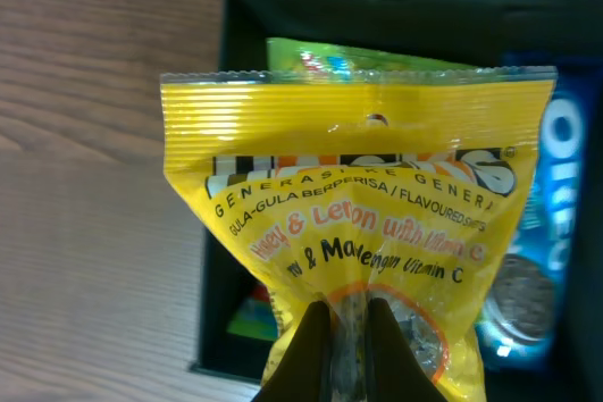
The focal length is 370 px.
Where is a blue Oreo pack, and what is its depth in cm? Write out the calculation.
Pixel: (522, 304)
Opposite edges: (522, 368), (558, 59)
Size in pixels = √((558 - 522)² + (368 - 59)²) = 311 px
True size ≈ 16.5 cm
Depth = focal length · true size / size in pixels = 370 · 16.5 / 311 = 19.6 cm
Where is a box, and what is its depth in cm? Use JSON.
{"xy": [465, 27], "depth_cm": 16.8}
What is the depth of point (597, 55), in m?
0.18
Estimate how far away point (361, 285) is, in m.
0.09
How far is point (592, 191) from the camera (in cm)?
19.5
